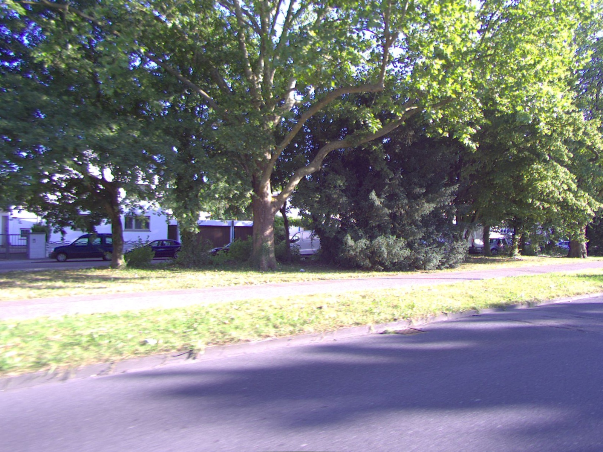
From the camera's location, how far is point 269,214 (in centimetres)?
1582

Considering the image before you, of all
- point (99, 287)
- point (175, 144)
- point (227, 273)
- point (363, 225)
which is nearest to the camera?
point (99, 287)

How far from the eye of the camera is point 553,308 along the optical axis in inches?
325

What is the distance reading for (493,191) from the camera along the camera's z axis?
21.6 m

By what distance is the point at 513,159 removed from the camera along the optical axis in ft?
65.8

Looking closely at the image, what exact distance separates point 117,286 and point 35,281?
10.2ft

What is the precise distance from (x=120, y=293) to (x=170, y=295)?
4.71 ft

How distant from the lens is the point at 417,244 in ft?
53.4

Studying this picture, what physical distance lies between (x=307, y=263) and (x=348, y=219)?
3.12 metres

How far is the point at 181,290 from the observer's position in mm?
10027

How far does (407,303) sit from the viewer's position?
7766 millimetres

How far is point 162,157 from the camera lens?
11.9 meters

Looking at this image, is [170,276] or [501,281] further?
[170,276]

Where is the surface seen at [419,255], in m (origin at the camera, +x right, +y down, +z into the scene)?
(5.47, 1.30, 17.18)

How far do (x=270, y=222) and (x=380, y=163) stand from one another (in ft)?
19.3

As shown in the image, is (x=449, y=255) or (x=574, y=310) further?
(x=449, y=255)

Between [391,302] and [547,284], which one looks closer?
[391,302]

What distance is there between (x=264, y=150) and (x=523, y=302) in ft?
34.8

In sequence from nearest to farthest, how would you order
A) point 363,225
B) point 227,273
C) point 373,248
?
point 227,273
point 373,248
point 363,225

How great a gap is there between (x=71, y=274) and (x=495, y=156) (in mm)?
20000

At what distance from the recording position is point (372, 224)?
55.6 ft

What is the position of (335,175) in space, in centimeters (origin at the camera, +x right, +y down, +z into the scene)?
(155, -219, 1682)

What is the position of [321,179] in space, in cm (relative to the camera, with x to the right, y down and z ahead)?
(99, -220, 1815)
